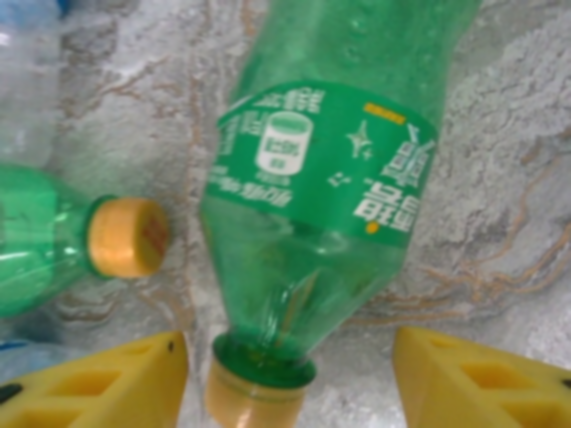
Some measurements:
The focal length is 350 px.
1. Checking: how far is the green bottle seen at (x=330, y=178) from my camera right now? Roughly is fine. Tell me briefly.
Its depth is about 0.07 m.
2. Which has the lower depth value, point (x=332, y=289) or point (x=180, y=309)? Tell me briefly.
Point (x=332, y=289) is closer.
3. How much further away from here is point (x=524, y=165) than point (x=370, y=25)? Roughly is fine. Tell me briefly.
The gap is 0.04 m.
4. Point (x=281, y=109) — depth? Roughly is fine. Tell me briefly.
The camera is 0.08 m from point (x=281, y=109).
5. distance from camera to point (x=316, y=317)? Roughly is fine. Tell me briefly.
Roughly 0.08 m.
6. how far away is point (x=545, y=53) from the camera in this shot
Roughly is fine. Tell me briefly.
Roughly 0.12 m from the viewpoint.
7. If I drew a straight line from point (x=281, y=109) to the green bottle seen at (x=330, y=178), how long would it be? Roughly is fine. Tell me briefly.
Looks like 0.02 m.
